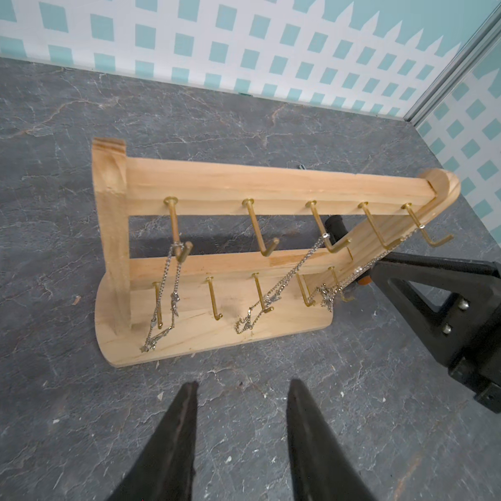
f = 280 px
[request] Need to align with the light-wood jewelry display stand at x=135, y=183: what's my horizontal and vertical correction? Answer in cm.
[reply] left: 4.4cm, then up: 5.6cm
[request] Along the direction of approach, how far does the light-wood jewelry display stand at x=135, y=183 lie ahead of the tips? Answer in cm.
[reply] 5.3cm
